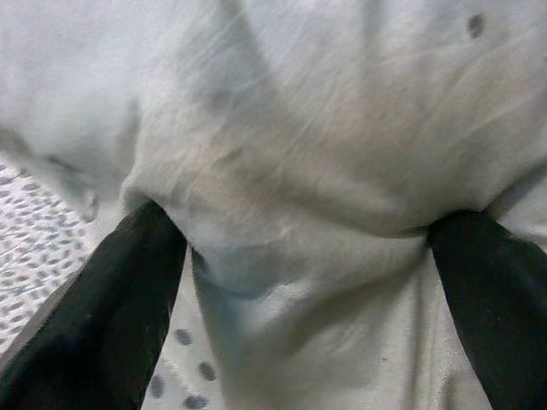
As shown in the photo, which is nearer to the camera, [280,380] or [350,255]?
[350,255]

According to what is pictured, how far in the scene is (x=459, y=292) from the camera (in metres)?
0.085

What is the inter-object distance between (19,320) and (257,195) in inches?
6.22

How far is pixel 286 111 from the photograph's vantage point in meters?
0.066

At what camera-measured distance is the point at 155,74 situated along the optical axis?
69mm

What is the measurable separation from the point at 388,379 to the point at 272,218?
64 millimetres

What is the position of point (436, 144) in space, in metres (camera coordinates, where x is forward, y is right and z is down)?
(0.071, 0.031, -0.011)

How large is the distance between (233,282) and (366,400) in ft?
0.193

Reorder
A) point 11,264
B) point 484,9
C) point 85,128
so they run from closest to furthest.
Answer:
point 484,9, point 85,128, point 11,264

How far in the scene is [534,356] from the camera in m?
0.062

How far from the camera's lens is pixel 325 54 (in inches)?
2.52

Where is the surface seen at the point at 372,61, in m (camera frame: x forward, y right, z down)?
(0.065, 0.017, -0.025)

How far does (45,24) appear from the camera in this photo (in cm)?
8.6

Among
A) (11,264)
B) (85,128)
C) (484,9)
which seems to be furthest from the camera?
(11,264)

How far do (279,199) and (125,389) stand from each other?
0.140ft

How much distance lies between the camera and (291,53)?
64 mm

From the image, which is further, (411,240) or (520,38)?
(411,240)

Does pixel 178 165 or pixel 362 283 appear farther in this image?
pixel 362 283

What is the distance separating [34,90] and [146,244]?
58mm

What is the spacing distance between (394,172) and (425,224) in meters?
0.022

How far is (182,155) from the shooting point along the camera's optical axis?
0.069m

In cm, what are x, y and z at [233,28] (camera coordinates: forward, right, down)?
(6.4, -0.7, -3.0)

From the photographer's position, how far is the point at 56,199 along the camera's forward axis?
0.210m
